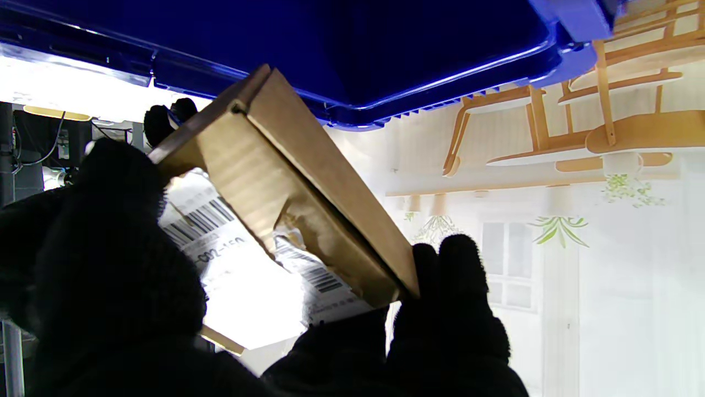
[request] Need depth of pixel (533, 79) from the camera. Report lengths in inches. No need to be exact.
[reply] 7
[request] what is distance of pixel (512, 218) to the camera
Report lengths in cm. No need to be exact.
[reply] 54
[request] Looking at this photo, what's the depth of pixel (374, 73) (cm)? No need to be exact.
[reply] 26
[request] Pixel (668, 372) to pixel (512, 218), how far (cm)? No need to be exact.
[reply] 29
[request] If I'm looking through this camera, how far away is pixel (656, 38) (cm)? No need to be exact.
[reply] 45
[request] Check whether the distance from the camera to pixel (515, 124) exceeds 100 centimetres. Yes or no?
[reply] No.
